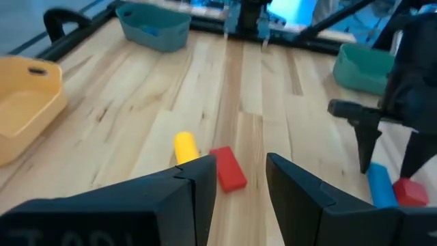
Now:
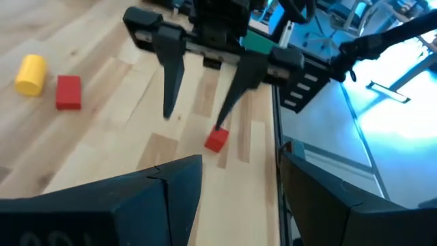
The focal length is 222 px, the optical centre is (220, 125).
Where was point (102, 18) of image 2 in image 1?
[207, 69]
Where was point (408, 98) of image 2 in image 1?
out of view
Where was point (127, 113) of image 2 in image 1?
hidden
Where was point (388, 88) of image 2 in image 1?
out of view
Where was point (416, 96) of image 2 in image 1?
out of view
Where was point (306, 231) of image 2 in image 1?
on the gripper
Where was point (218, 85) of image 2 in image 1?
hidden
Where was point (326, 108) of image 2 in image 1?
hidden
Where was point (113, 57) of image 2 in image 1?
[239, 110]
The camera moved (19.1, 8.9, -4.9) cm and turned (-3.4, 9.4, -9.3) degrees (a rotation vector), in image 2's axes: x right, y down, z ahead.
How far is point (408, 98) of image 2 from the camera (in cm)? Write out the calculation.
Match in image 1: out of view, so can't triangulate
Depth: about 322.7 cm
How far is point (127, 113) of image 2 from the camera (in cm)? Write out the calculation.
Match in image 1: hidden, so can't triangulate
Depth: about 37.0 cm
